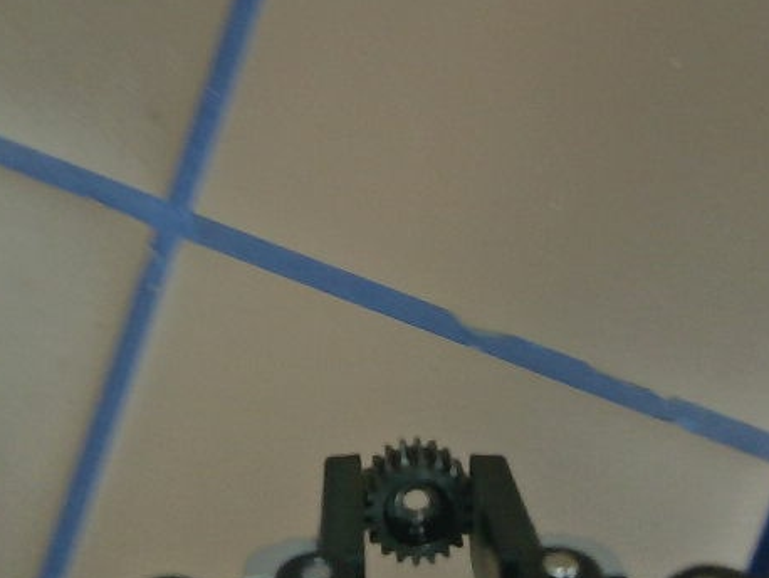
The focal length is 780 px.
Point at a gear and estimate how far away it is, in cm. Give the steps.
Pixel: (415, 484)
Edges: (414, 441), (421, 556)
Span in pixels = √((421 - 414)² + (556 - 441)²) = 115 px
True span ≈ 2.2 cm
Distance from the camera = focal length × true span / span in pixels = 780 × 2.2 / 115 = 14.9 cm
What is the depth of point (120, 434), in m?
0.285
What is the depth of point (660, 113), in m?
0.274
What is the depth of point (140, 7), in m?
0.276
